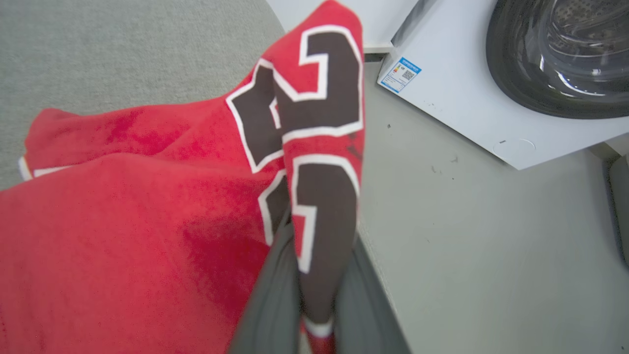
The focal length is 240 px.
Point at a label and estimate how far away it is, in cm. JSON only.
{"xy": [405, 70], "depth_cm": 63.3}
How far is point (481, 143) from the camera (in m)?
0.689
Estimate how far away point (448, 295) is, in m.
0.509
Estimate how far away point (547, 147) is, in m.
0.606
